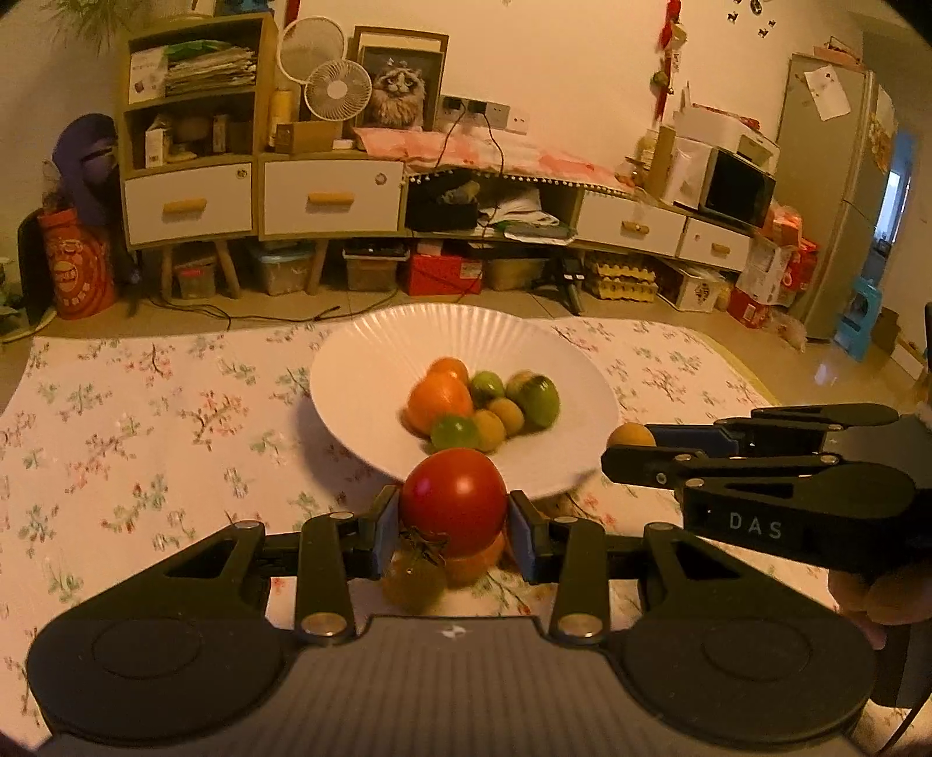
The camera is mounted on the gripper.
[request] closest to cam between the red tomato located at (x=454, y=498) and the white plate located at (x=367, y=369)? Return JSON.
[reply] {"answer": "red tomato"}
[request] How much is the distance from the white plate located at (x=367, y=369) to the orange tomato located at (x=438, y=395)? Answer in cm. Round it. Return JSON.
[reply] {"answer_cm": 7}
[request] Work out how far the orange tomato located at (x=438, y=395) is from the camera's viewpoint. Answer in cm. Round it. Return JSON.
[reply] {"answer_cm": 27}
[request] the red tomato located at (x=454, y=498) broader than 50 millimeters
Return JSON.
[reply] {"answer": false}
